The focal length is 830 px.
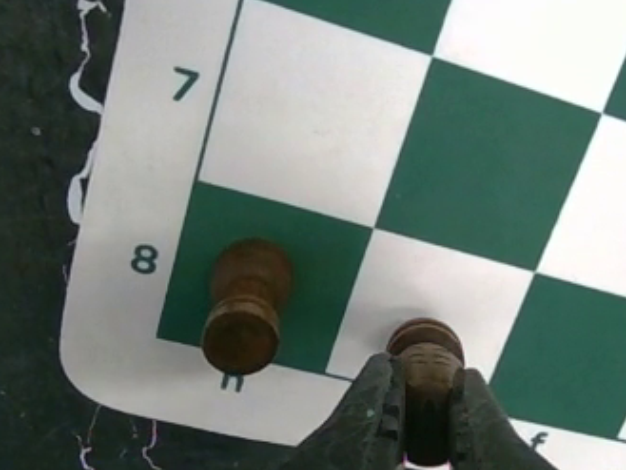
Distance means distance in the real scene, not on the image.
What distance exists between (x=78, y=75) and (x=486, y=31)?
0.253ft

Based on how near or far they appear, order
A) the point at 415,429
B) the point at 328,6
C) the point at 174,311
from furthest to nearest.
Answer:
the point at 174,311 → the point at 328,6 → the point at 415,429

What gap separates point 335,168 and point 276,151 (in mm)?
12

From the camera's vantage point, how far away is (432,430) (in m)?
0.124

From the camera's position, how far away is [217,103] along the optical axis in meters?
0.164

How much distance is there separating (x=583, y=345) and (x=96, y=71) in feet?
0.385

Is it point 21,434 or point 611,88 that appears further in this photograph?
point 21,434

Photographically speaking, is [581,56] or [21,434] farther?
[21,434]

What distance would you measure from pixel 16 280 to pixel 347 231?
2.70 inches

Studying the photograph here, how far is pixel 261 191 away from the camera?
6.71 inches

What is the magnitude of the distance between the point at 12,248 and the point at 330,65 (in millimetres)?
74

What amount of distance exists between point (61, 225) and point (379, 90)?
0.228 feet

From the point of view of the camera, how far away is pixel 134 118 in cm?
16.5

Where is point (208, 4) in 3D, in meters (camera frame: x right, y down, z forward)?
(-0.018, -0.042, 0.158)

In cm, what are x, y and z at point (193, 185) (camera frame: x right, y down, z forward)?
(-2.3, -1.0, 17.0)

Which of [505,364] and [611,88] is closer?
[611,88]

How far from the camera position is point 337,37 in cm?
15.9

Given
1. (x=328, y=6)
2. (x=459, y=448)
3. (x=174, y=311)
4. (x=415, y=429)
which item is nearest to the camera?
(x=459, y=448)

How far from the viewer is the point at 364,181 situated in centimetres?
16.9

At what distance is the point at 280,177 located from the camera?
0.169 meters

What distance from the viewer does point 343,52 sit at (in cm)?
16.0

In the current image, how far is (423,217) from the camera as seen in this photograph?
6.75 inches

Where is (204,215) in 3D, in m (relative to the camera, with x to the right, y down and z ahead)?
(-0.021, -0.004, 0.172)
